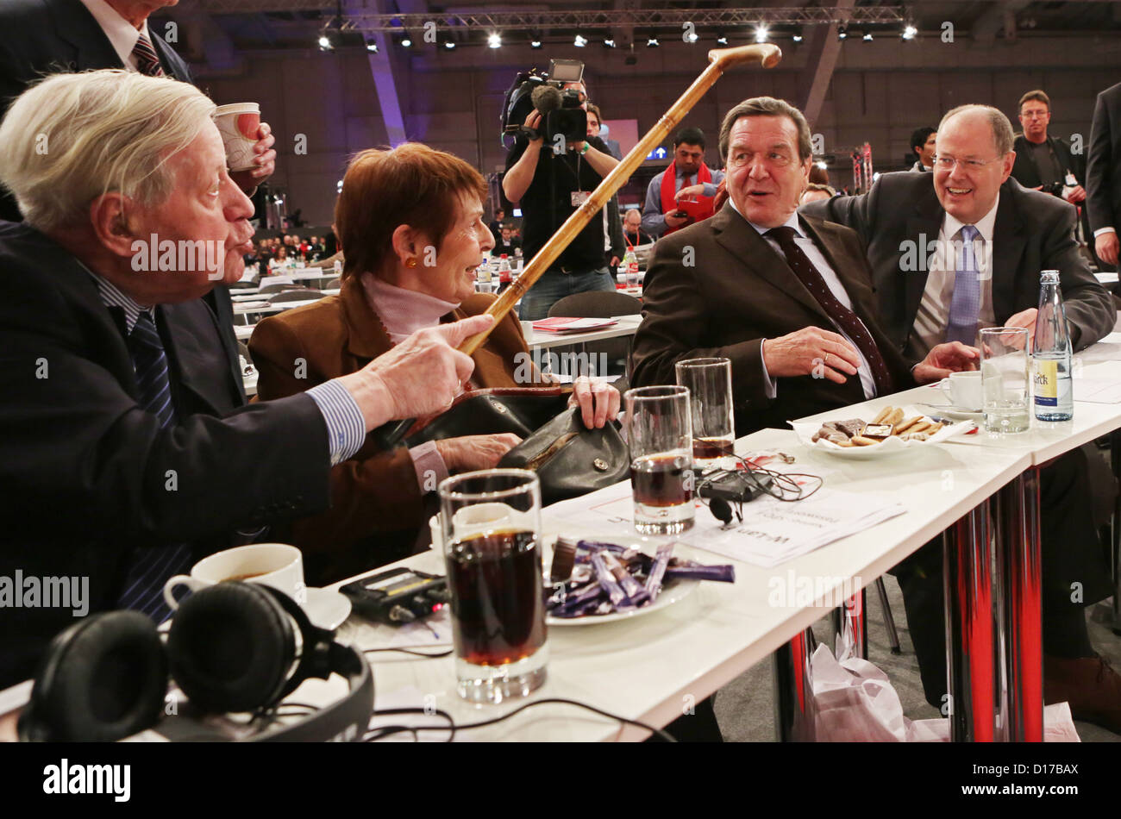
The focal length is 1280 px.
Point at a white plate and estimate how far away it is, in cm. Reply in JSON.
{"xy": [881, 447], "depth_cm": 146.6}
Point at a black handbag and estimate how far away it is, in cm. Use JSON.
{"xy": [539, 436], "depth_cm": 149.4}
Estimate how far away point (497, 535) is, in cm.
100.6
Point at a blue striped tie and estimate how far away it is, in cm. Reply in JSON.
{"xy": [164, 409], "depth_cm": 136.4}
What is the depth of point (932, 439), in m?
1.475
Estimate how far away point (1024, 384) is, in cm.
158.2
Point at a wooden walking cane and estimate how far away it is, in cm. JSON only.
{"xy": [604, 194], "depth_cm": 161.2}
